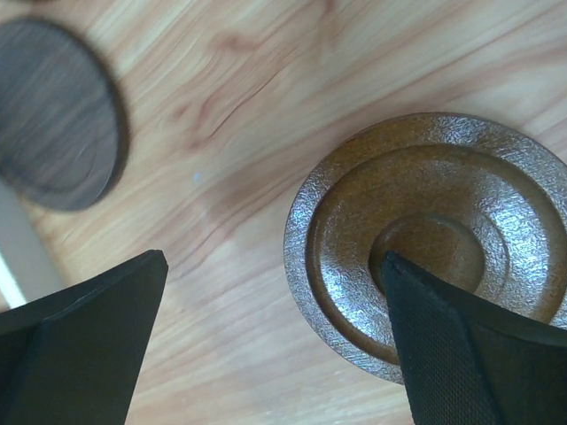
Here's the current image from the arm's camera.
Estimate the distance that separates the grooved coaster at (444, 239) and pixel (499, 212).
0.020 metres

how far is it pixel (549, 104) to pixel (314, 310)
Options: 0.112 metres | 0.034 metres | 0.018 metres | 0.061 metres
0.112 metres

Compared to the grooved coaster at (444, 239), how much farther from the lens is pixel (314, 310)?
Options: 0.025 metres | 0.014 metres
0.025 metres

How far does pixel (531, 343) sit from pixel (410, 29)?
Options: 0.107 metres | 0.056 metres
0.107 metres

So how far away from us is pixel (410, 29) in this picture?
Options: 0.080 metres | 0.050 metres | 0.127 metres
0.127 metres

How far from the camera would you say pixel (499, 212) is?
Options: 0.126 metres | 0.090 metres
0.126 metres

I'm checking: pixel (531, 343) further than 0.08 metres from the camera?
Options: Yes | No
No

Distance of pixel (232, 390) relative to pixel (106, 156)?
Options: 0.386 metres | 0.136 metres | 0.651 metres | 0.229 metres
0.136 metres

